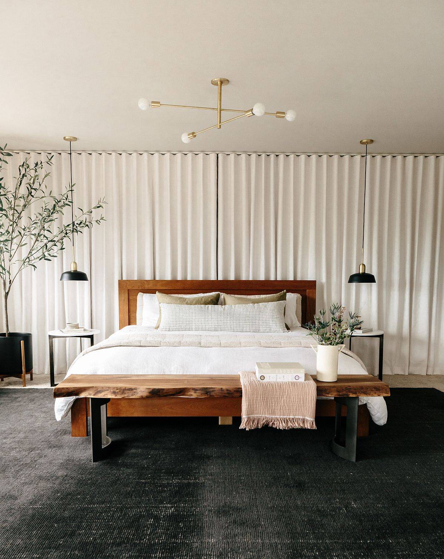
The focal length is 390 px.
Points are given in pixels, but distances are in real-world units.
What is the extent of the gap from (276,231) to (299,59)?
2.32 metres

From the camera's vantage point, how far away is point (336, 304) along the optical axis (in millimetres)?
4473

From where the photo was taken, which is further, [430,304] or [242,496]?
[430,304]

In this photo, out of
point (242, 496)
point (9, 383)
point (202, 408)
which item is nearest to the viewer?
point (242, 496)

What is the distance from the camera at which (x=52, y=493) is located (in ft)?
6.76

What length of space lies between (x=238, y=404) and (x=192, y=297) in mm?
1773

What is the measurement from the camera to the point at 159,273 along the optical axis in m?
4.61

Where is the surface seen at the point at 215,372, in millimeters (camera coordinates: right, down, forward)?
(-45, 615, 2568)

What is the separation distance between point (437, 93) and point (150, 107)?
2.19 meters

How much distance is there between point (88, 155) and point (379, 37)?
11.0 feet

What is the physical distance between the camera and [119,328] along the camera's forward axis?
4.53 m

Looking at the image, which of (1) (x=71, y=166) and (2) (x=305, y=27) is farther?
(1) (x=71, y=166)

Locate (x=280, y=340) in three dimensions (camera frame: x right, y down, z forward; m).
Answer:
(0.49, 0.51, 3.28)

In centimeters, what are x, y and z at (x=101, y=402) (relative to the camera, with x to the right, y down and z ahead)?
(-74, 76, 240)

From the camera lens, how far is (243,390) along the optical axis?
224 centimetres

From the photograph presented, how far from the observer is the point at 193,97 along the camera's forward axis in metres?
3.00

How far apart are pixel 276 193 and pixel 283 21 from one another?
8.49 feet

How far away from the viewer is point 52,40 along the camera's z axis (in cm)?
228

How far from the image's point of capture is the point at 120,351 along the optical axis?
283 cm

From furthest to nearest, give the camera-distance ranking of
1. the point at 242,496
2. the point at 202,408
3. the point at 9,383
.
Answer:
the point at 9,383 > the point at 202,408 > the point at 242,496

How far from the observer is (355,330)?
13.4ft

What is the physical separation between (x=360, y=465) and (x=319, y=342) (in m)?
0.77

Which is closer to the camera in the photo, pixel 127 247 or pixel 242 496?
pixel 242 496
